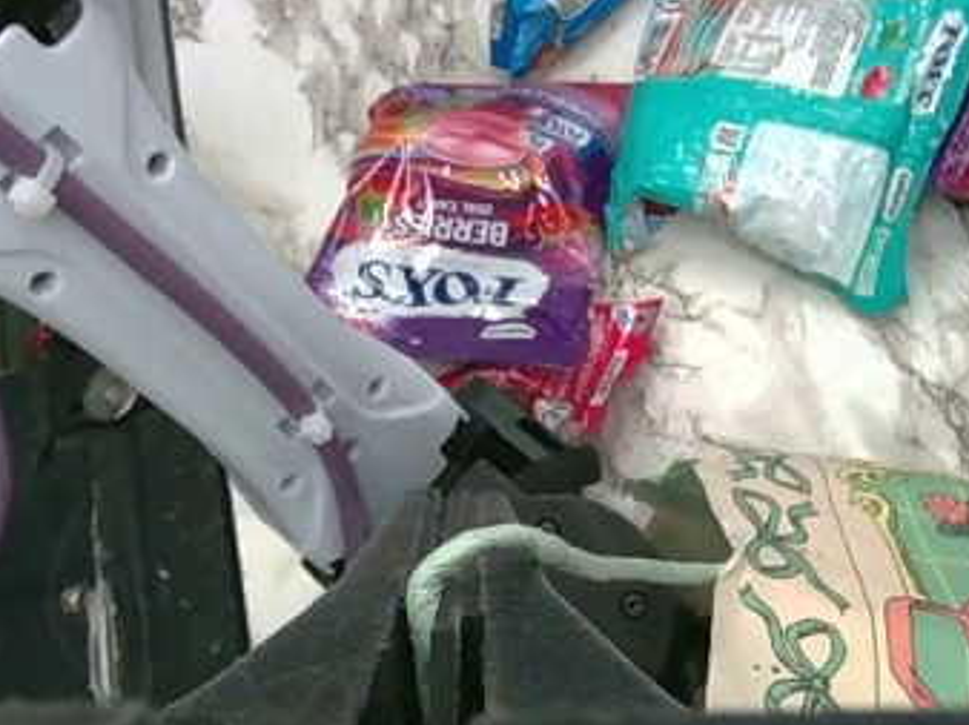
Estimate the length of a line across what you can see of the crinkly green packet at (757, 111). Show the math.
Physical span ≈ 12.8 cm
Opposite edges: (641, 83), (936, 155)
Apparent span = √((936 - 641)² + (155 - 83)²) = 304 px
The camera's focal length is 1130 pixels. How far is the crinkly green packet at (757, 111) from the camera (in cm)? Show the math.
Depth = focal length · physical span / apparent span = 1130 · 12.8 / 304 = 47.6 cm
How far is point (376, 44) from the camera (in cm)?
61.0
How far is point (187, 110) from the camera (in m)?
0.628
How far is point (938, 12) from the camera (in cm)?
45.4
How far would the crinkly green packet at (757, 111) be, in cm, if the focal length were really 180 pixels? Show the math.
Depth = focal length · physical span / apparent span = 180 · 12.8 / 304 = 7.6 cm
